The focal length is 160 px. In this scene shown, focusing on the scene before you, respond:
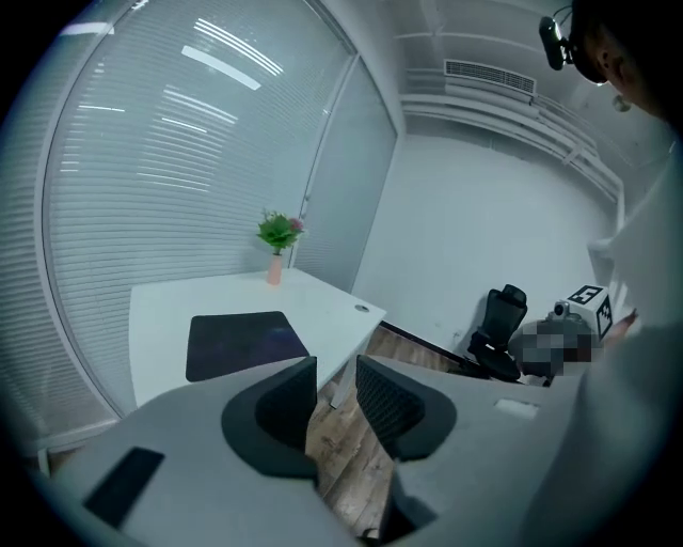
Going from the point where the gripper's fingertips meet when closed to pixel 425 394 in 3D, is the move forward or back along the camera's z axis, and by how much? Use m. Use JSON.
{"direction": "back", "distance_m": 0.059}

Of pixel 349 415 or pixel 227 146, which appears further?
pixel 349 415

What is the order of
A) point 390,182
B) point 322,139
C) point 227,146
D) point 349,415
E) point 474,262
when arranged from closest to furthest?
point 227,146 < point 322,139 < point 349,415 < point 474,262 < point 390,182

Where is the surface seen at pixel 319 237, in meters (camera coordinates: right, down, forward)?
(-0.165, -0.257, 1.124)

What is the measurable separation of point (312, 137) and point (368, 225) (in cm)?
116.1

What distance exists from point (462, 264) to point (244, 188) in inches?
82.13

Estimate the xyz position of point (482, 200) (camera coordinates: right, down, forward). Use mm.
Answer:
(1615, -848, 1417)

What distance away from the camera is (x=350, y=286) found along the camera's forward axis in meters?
1.972

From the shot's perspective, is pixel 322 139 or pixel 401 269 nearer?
pixel 322 139

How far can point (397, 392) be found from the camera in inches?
2.52

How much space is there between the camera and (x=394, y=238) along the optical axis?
1900mm

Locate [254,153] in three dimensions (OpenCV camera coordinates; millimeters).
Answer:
(-380, -519, 548)

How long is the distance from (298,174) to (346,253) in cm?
89.6

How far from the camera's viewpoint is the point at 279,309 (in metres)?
0.515

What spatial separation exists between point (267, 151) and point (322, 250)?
75.4cm

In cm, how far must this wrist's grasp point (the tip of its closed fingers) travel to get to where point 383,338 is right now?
202.0

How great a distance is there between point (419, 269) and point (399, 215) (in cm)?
70.5

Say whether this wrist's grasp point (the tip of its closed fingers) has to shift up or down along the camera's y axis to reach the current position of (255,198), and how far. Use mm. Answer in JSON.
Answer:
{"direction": "up", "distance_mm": 399}

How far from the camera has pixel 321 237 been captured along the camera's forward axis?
114.3cm

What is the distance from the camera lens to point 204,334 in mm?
298

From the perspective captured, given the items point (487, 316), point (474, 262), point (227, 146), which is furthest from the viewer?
point (474, 262)

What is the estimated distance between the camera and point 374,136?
1.204 metres

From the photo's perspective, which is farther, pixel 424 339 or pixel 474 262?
pixel 424 339

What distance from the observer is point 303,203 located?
2.863ft

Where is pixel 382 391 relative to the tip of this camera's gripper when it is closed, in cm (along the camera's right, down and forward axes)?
(1.4, 1.2, -3.4)

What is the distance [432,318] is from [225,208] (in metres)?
2.210

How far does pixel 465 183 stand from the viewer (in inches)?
58.09
